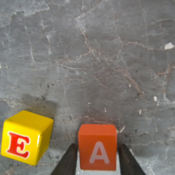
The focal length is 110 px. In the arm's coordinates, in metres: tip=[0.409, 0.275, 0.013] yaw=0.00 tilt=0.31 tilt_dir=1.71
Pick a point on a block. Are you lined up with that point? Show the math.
Block: pixel (98, 159)
Spot straight below the gripper: (100, 148)
Error right in the image ≈ -0.001 m
Error up in the image ≈ 0.002 m
Image right, in the arm's axes = (cos(yaw), sin(yaw)) = (cos(0.00), sin(0.00)) = (1.000, 0.000)
Image up, in the arm's axes = (-sin(yaw), cos(yaw)) = (0.000, 1.000)
Move = error right × image right + error up × image up = -0.001 × (1.000, 0.000) + 0.002 × (0.000, 1.000) = (-0.001, 0.002) m
Goal = tip + move = (0.409, 0.275) + (-0.001, 0.002) = (0.408, 0.277) m
Distance to move = √((-0.001)² + 0.002²) = 0.002 m
Lined up (within 0.02 m)? 0.002 < 0.02, so yes
